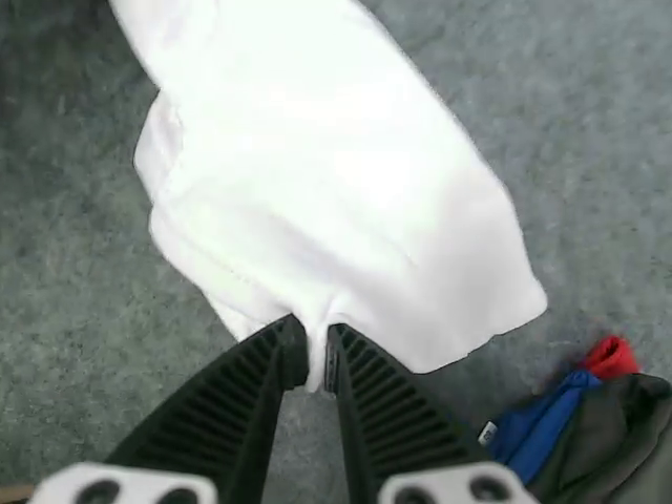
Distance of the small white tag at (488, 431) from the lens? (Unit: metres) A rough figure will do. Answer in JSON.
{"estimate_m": 0.24}
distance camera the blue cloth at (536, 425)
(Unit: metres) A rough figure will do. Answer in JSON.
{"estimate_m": 0.22}
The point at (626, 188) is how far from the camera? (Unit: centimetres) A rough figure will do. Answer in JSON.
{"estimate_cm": 27}
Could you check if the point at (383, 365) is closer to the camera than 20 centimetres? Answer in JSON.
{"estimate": true}
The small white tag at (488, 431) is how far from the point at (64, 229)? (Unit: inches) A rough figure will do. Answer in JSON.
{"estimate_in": 9}
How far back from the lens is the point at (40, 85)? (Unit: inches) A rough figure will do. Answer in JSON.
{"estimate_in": 7}
